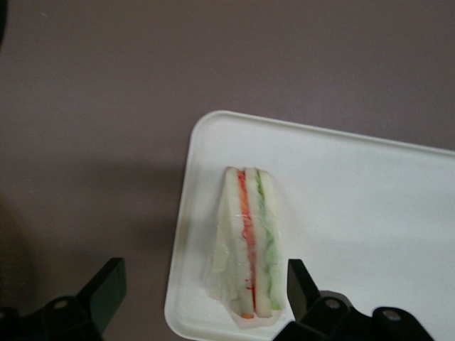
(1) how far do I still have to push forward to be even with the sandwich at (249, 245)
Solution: 0.084 meters
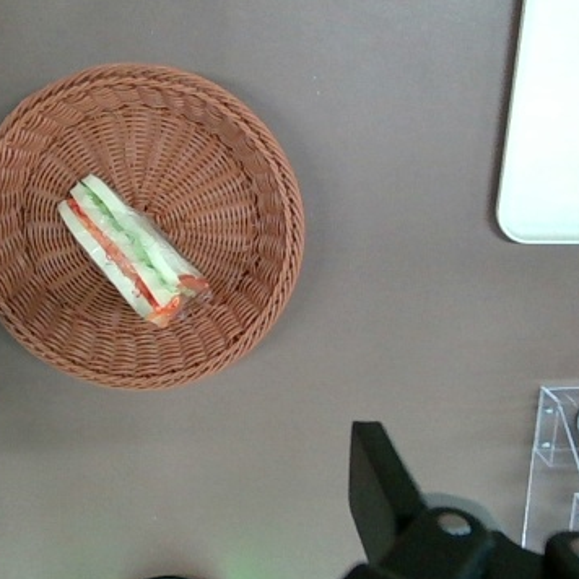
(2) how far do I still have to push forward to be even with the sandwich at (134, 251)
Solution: 0.347 meters
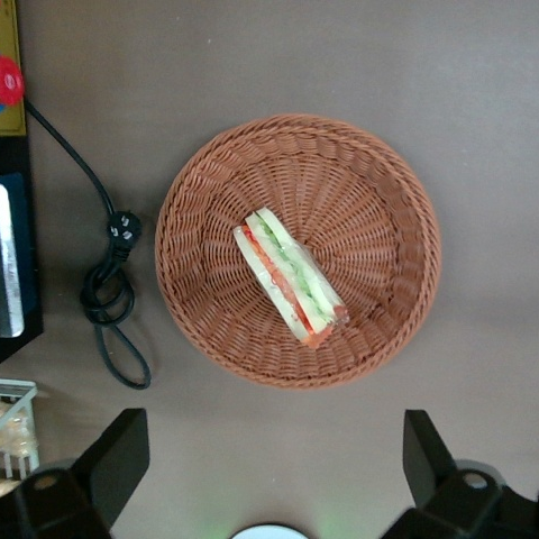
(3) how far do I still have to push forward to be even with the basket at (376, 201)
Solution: 0.320 meters
